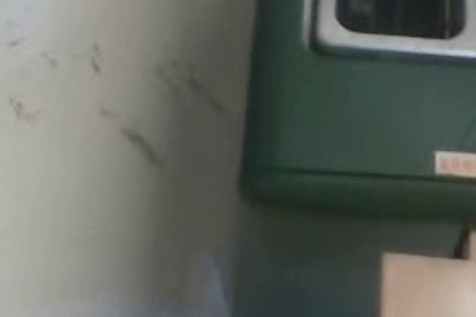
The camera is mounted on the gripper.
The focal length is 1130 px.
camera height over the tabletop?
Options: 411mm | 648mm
411mm
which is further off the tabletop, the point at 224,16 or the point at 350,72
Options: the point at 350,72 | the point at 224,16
the point at 350,72
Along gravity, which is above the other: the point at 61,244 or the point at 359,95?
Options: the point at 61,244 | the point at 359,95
the point at 359,95
